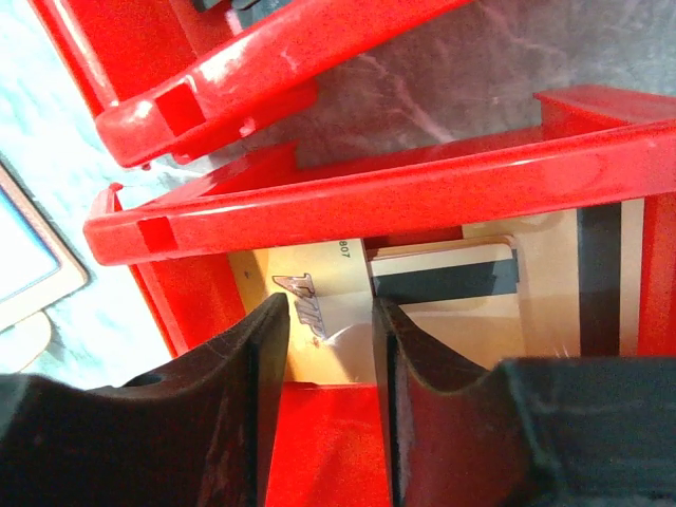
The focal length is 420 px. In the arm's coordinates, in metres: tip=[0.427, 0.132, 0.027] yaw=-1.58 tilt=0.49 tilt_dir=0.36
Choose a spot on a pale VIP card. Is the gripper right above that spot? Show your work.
Pale VIP card: at (322, 277)
Going straight down, the gripper lands at: (337, 297)
Error right in the picture ≈ -0.005 m
Error up in the picture ≈ 0.008 m
Picture right, in the arm's axes = (cos(yaw), sin(yaw)) = (cos(-1.58), sin(-1.58)) = (-0.009, -1.000)
Picture up, in the arm's axes = (-sin(yaw), cos(yaw)) = (1.000, -0.009)
Move = error right × picture right + error up × picture up = -0.005 × (-0.009, -1.000) + 0.008 × (1.000, -0.009) = (0.008, 0.005) m
Goal = tip + move = (0.427, 0.132) + (0.008, 0.005) = (0.435, 0.137) m
Length of the move = √(0.008² + 0.005²) = 0.009 m
Lined up (within 0.02 m)? 0.009 < 0.02, so yes
